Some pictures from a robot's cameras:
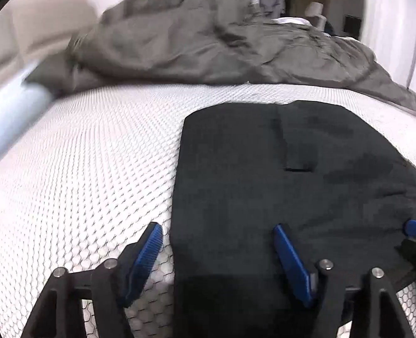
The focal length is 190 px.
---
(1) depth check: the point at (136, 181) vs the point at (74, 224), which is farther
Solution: point at (136, 181)
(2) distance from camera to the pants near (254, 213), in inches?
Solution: 5.4
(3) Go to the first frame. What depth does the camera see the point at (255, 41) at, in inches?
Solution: 17.5
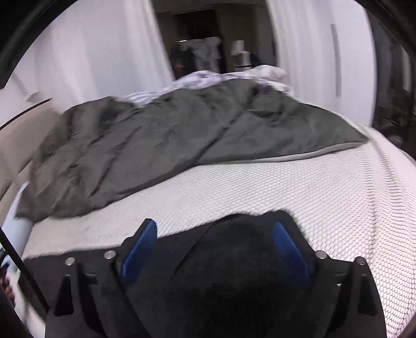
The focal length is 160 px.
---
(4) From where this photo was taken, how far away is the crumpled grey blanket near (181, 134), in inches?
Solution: 19.8
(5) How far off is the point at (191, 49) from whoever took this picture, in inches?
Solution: 107.0
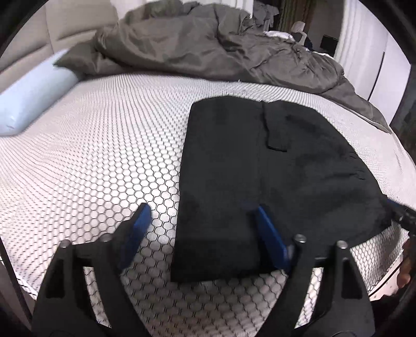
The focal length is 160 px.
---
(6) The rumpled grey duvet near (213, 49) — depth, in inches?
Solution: 16.6
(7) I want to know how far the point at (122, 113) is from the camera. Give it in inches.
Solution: 10.8
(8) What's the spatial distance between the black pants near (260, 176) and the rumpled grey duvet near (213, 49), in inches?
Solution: 18.7
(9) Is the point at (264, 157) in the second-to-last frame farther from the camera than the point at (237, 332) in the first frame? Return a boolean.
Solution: true
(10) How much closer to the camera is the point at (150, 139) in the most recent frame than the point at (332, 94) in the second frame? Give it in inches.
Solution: 49.4
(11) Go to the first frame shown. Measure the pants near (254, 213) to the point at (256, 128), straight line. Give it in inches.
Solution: 3.5
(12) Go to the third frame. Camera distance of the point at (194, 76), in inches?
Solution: 17.7
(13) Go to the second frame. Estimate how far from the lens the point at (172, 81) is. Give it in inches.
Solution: 55.1
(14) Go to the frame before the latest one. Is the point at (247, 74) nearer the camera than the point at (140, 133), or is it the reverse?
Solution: point at (140, 133)
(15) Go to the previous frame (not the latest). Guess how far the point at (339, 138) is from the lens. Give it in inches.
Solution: 14.6
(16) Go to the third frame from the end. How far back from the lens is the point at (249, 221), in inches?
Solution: 5.2
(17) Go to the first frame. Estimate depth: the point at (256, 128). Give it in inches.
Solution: 7.3
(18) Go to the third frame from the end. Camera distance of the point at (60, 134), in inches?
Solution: 12.2
